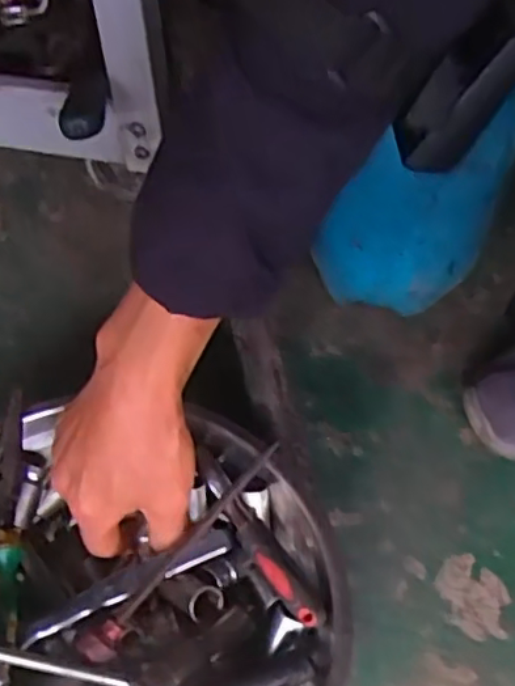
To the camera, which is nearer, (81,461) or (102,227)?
(81,461)

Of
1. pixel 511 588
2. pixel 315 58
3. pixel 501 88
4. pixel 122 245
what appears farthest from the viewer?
pixel 122 245

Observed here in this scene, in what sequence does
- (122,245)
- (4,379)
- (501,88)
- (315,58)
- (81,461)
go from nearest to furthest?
(315,58) < (501,88) < (81,461) < (4,379) < (122,245)

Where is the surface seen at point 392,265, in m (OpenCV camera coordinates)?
(0.093, -0.053, 0.547)

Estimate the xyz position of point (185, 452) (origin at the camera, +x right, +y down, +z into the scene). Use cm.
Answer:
(-3.7, 5.7, 39.5)

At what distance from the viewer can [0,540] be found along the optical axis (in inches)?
16.92

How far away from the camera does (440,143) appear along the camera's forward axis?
35.9 centimetres

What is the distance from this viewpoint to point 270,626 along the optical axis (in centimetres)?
42.9

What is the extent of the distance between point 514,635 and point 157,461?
25.2 centimetres

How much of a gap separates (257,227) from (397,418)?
0.870 feet

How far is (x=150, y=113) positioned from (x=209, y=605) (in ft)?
1.124

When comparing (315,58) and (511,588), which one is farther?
(511,588)

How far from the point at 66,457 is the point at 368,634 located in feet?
0.701

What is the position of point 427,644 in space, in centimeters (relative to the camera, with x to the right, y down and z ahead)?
(10.4, 18.4, 45.8)

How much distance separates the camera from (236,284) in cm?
35.4

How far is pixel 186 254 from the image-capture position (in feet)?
1.117

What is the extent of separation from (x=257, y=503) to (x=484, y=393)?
0.587ft

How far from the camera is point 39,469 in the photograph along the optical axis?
463 millimetres

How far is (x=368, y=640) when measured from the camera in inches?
18.02

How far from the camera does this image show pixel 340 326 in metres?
0.601

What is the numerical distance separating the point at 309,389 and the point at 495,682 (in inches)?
9.00

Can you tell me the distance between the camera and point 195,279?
346 millimetres

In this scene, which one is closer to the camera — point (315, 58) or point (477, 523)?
point (315, 58)
